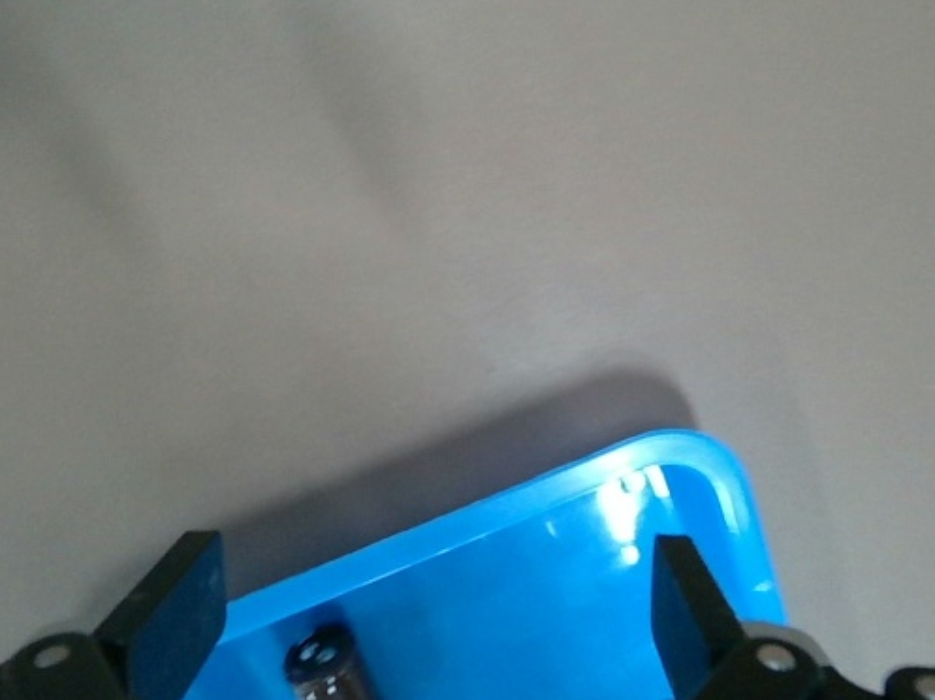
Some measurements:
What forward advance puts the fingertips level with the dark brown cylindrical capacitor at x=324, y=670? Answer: Approximately 10.7 cm.
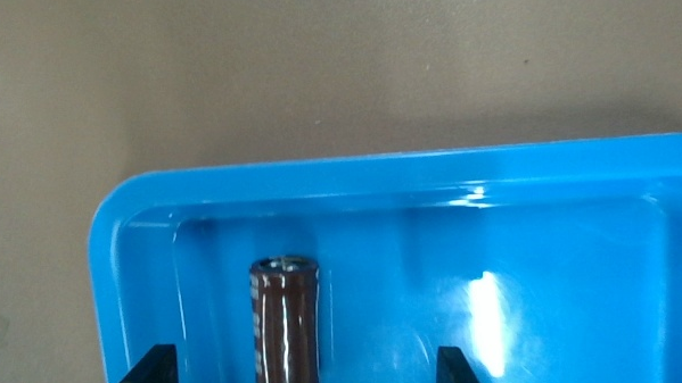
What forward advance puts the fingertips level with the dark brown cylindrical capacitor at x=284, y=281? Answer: Approximately 1.7 cm.
